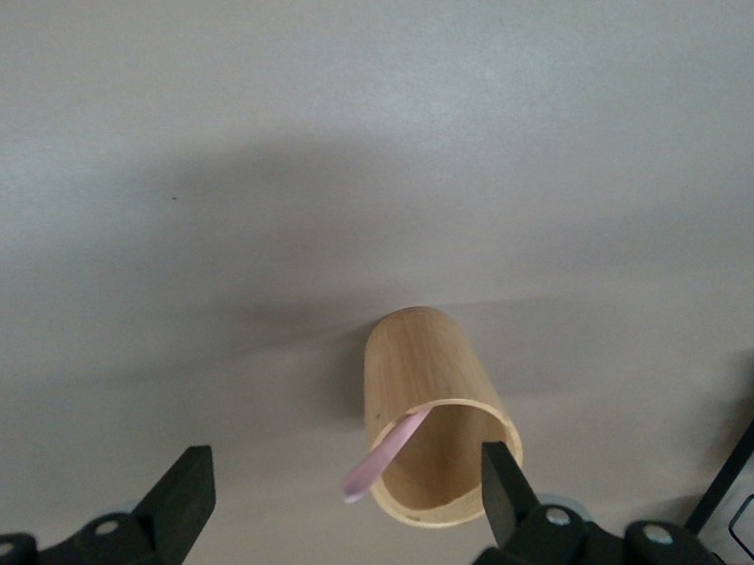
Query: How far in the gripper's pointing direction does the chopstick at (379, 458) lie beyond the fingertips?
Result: 3.2 centimeters
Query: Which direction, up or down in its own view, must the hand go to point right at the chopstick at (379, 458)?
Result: Down
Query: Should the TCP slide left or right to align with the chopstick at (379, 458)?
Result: Right
